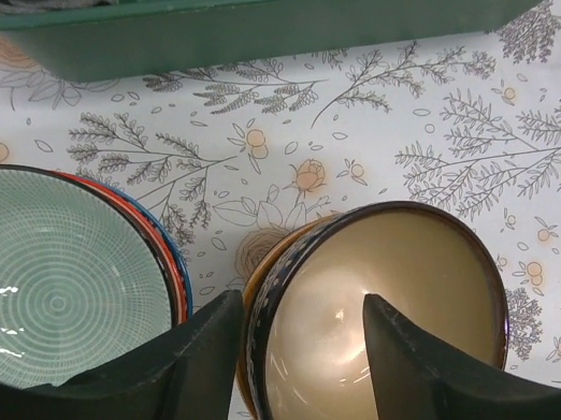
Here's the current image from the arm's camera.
Looking at the gripper, you'd find the teal patterned bowl at x=69, y=291 off to the left in this shot.
For horizontal centring in the image, the green divided tray at x=159, y=30 has to move to the right.
Looking at the image, the teal patterned bowl at x=69, y=291 is positioned relative to the green divided tray at x=159, y=30 in this vertical direction: down.
